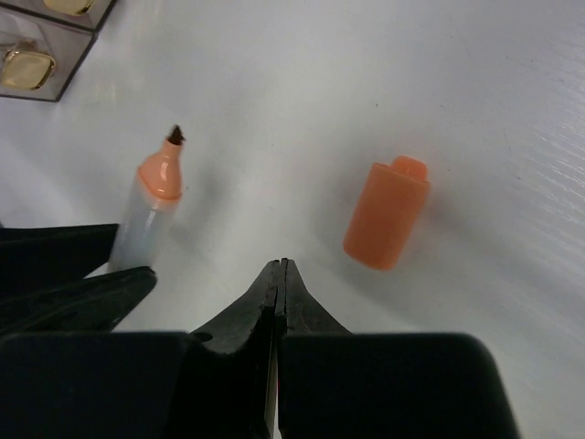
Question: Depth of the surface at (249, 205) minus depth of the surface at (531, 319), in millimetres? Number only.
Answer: 66

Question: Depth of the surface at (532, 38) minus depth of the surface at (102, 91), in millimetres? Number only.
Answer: -138

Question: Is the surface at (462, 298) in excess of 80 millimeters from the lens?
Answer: Yes

